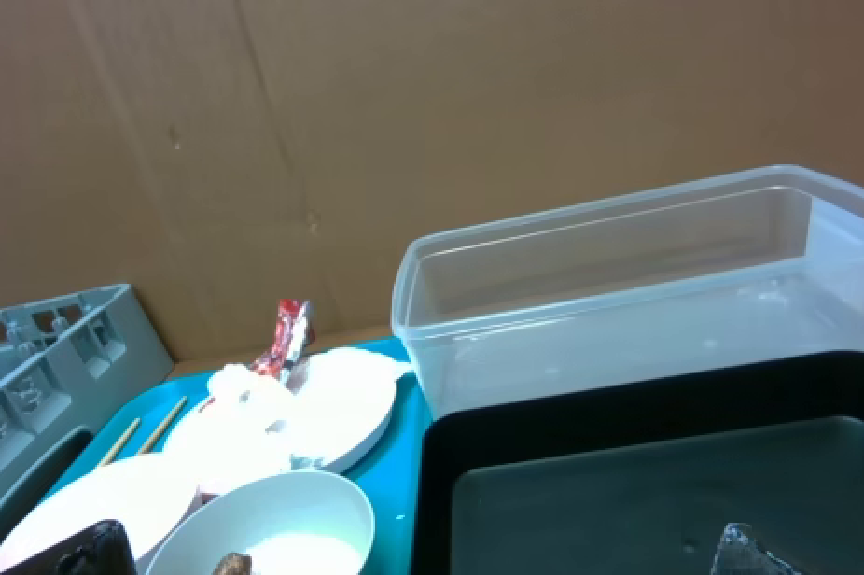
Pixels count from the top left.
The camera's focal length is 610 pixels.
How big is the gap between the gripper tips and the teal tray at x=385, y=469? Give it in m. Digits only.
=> 0.324
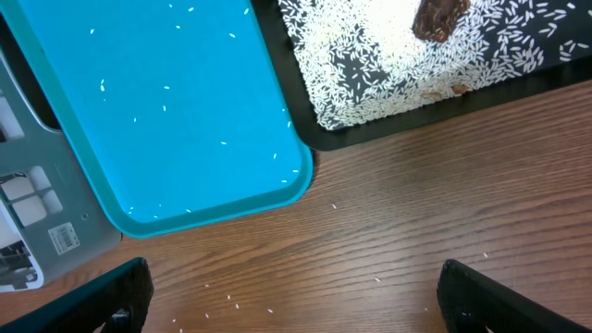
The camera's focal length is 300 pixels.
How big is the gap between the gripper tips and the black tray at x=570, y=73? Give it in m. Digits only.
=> 0.249
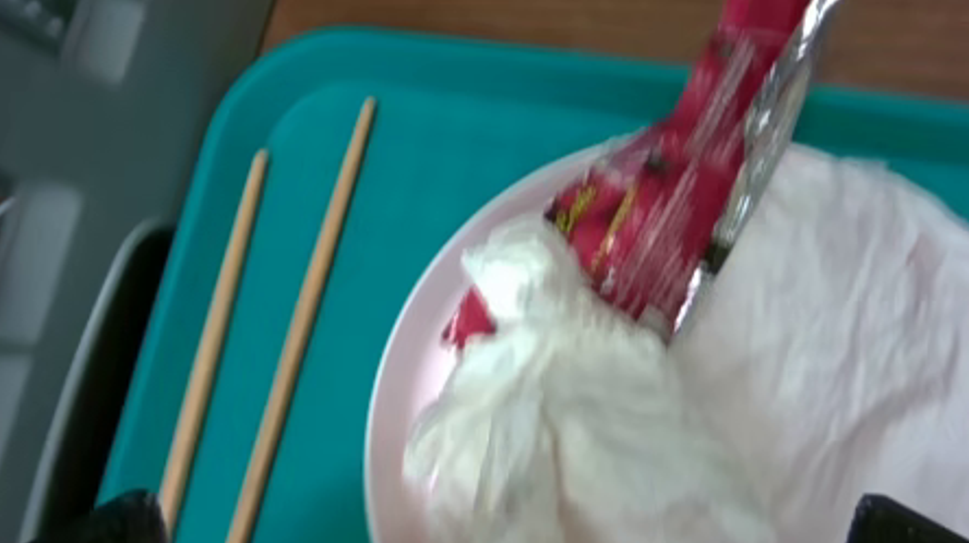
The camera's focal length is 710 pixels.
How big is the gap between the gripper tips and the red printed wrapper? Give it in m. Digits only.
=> 0.118
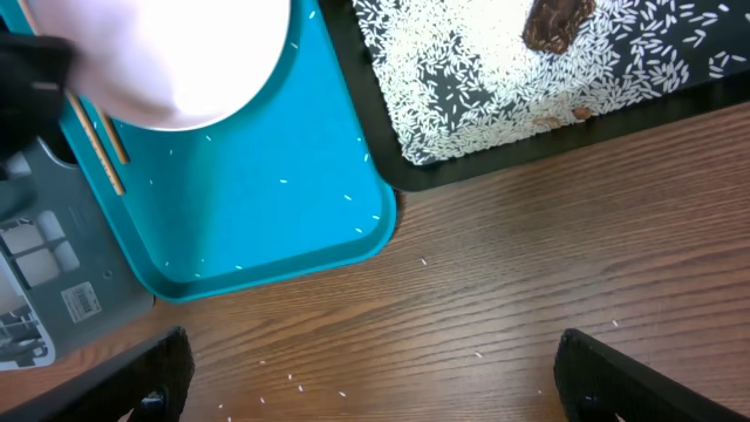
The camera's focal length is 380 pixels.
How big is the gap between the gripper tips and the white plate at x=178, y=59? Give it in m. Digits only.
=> 0.290
